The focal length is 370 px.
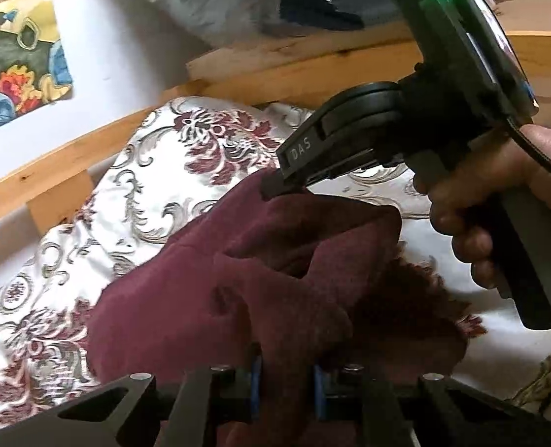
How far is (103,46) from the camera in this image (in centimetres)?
60.6

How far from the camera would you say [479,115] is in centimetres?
11.0

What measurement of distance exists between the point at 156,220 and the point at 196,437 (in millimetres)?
396

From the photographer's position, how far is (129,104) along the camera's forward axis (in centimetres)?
66.6

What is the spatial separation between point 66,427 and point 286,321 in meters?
0.09

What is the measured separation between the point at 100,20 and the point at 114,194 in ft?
1.30

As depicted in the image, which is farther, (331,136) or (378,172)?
(378,172)

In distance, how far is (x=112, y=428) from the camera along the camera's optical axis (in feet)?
0.21

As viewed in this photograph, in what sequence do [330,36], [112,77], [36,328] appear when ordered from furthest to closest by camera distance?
1. [112,77]
2. [330,36]
3. [36,328]

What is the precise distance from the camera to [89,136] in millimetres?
551

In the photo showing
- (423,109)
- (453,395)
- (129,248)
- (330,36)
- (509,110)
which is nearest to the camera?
(453,395)

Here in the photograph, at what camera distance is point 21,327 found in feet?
1.10

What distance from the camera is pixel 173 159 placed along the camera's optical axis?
47.9cm

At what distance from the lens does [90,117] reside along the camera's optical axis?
61.2cm

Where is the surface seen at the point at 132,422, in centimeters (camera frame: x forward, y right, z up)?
(7.1, -3.4, -4.5)

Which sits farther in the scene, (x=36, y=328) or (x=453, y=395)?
(x=36, y=328)

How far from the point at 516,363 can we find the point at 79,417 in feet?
0.74

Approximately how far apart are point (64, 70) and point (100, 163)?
0.21 meters

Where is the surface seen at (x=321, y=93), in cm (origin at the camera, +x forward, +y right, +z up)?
(51.2, 6.5, 19.1)

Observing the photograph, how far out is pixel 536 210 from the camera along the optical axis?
0.14 m

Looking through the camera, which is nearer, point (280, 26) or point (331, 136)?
point (331, 136)

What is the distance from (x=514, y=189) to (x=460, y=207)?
0.03 meters

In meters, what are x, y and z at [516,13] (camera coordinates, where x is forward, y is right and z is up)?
(0.308, 0.272, 0.255)
